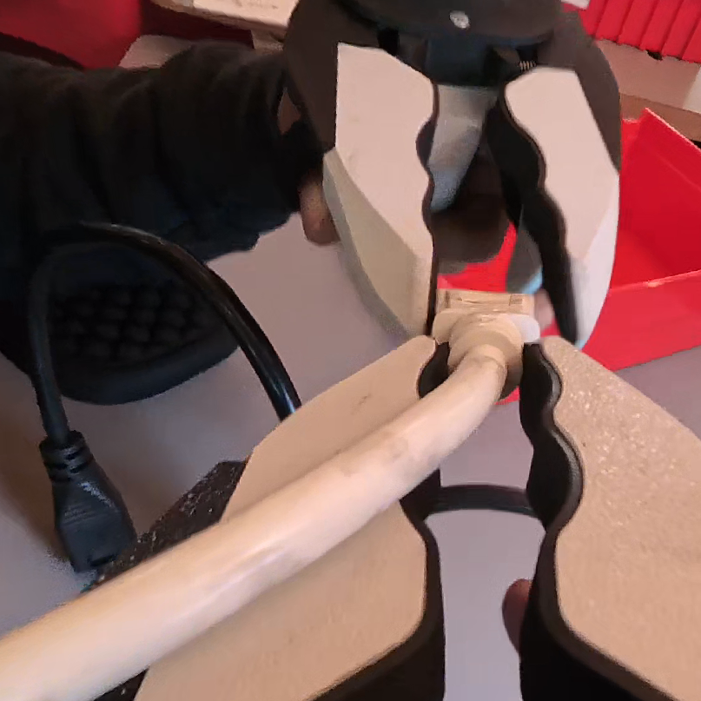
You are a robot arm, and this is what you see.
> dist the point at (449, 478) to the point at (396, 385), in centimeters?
31.0 cm
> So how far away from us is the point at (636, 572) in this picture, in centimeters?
7.3 cm
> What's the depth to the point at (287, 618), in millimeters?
75 mm
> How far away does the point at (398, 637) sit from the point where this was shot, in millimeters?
70 mm
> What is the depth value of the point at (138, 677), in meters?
0.072 m
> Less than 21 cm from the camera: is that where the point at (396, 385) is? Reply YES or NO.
YES
